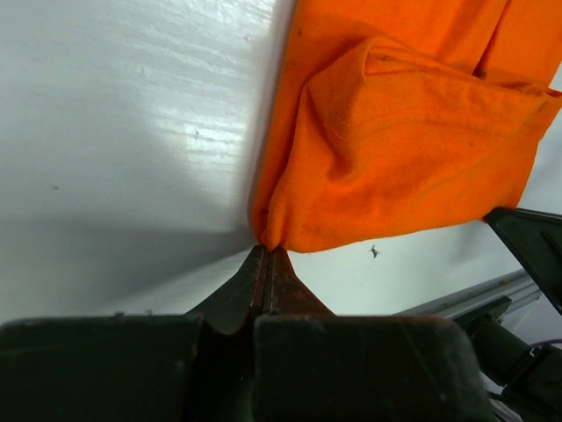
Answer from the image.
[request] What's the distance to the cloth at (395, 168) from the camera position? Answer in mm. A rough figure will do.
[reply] 169 millimeters
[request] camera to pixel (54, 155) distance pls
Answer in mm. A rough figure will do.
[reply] 95 millimeters
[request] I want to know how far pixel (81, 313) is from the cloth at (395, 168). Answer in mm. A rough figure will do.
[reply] 148 millimeters
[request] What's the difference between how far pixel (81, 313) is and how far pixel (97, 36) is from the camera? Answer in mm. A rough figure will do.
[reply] 36 millimeters
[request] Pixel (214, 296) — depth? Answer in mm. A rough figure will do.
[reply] 91 millimeters
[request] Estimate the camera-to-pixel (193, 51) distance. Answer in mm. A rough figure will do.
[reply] 102 millimeters
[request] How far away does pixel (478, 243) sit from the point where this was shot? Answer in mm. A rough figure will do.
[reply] 328 millimeters
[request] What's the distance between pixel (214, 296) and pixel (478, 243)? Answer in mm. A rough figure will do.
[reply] 314 millimeters
